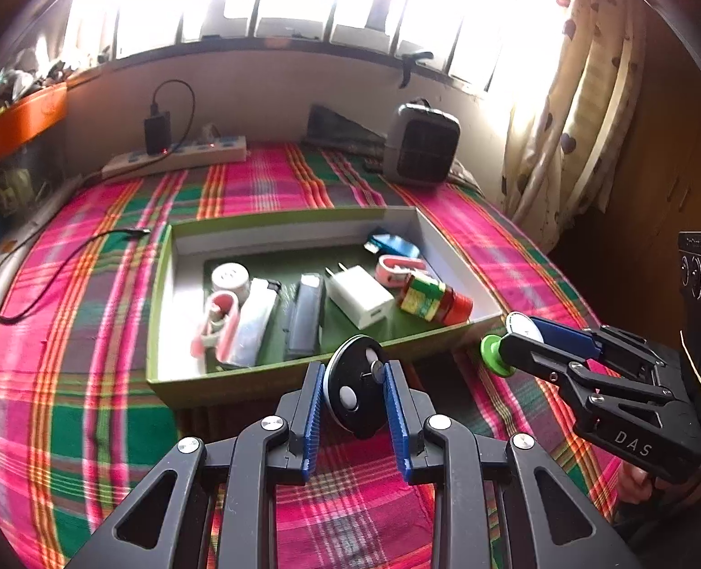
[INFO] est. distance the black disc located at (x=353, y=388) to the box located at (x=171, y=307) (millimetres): 154
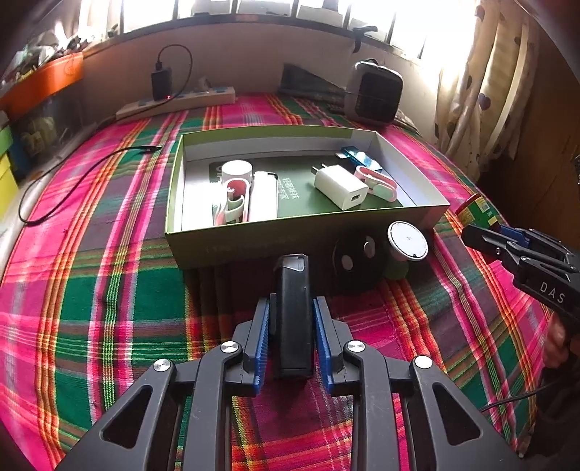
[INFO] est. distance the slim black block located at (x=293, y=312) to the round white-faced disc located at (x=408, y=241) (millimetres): 94
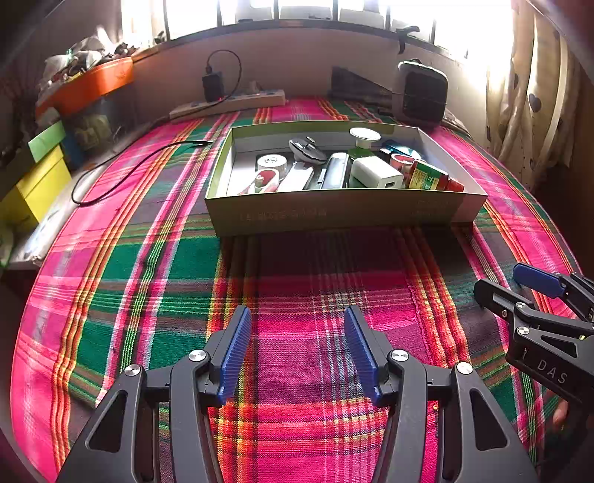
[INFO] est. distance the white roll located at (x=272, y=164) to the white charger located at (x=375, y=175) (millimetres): 92
